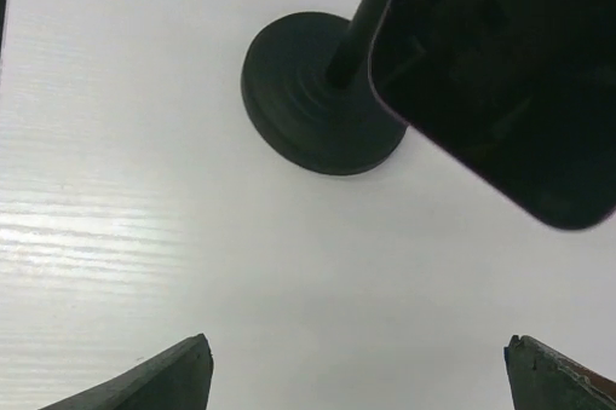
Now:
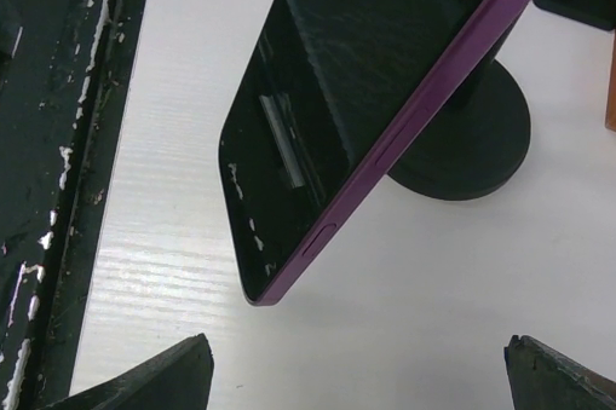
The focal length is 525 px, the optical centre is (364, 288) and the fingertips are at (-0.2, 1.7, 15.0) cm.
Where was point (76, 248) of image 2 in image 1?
out of view
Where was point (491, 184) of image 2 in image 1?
[371, 162]
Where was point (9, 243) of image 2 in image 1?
out of view
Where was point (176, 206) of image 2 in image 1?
[62, 185]
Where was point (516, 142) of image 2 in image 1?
[393, 124]
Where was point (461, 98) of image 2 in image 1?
[341, 78]
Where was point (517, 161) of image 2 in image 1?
[394, 142]
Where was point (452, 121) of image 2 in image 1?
[330, 98]
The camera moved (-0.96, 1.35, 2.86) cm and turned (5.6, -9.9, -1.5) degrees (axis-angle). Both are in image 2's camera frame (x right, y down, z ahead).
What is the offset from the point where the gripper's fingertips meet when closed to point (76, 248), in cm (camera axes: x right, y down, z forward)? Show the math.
Match in image 1: out of view, so can't triangulate
Depth ≈ 25.5 cm
Right of the camera = (x - centre x) * depth / focal length = (76 - 364) * 25.5 / 525 = -14.0 cm
Down from the camera = (y - centre y) * depth / focal length = (248 - 288) * 25.5 / 525 = -1.9 cm
Offset = (right, down, depth) - fingertips = (-14.0, -1.9, 25.5) - (-0.2, 1.7, 15.0) = (-13.8, -3.6, 10.5) cm
Would closing now pinch that exact spot? no
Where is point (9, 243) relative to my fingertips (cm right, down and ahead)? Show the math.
Match in image 1: out of view, so can't triangulate
Depth ≈ 24.6 cm
Right of the camera ≈ -16.8 cm
Down from the camera ≈ -2.1 cm
Offset = (right, down, depth) - fingertips = (-16.8, -2.1, 24.6) - (-0.2, 1.7, 15.0) = (-16.6, -3.8, 9.6) cm
Would closing now pinch that exact spot? no
